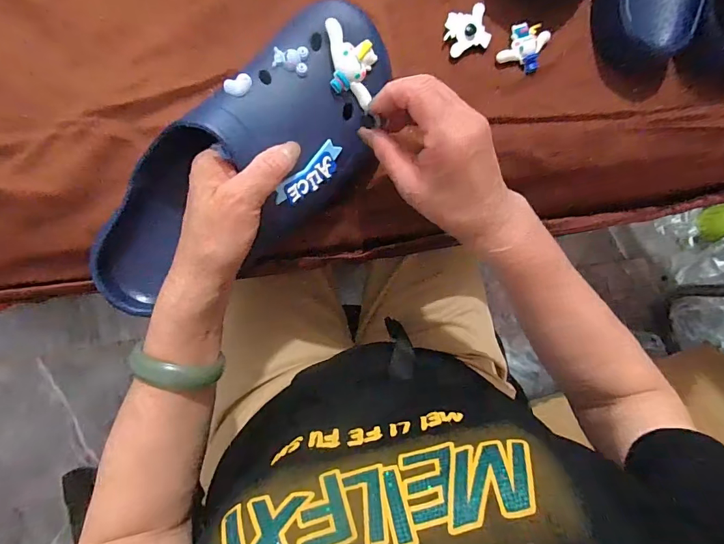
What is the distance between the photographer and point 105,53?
348mm

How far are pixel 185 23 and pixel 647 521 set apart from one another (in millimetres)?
478

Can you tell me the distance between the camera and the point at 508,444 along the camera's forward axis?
0.829 feet

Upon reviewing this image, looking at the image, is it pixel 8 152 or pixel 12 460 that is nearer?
pixel 8 152

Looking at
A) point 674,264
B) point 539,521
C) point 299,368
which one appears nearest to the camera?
point 539,521

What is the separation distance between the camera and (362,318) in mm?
546

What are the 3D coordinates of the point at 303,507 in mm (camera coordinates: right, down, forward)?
(-33, 130, 237)

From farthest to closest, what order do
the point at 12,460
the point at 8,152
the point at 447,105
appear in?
the point at 12,460 → the point at 8,152 → the point at 447,105

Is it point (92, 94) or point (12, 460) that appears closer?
point (92, 94)

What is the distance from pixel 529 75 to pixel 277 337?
36.9 cm

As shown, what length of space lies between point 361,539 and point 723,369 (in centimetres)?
97.1

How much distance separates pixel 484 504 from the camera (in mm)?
223

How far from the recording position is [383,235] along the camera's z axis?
0.38 meters

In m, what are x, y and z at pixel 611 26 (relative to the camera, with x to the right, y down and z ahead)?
(0.236, -0.233, 0.399)

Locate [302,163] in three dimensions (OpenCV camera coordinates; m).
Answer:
(-0.044, -0.079, 0.305)

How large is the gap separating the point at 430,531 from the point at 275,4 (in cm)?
40.9

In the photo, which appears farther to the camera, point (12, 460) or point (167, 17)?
point (12, 460)

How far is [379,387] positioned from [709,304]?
1.17 m

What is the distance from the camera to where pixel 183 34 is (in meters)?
0.36

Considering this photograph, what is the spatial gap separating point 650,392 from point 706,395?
765mm

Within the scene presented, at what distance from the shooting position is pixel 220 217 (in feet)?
0.86

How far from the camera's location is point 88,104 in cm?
34.3

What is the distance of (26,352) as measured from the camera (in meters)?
0.90
